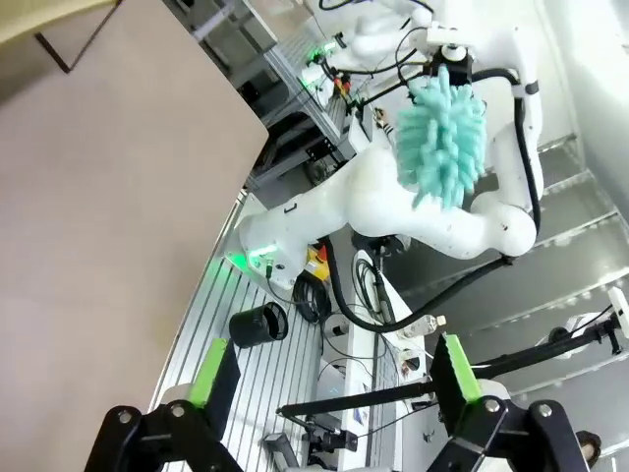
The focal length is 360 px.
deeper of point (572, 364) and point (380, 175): point (572, 364)
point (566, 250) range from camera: 2.20 metres
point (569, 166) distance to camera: 2.66 metres
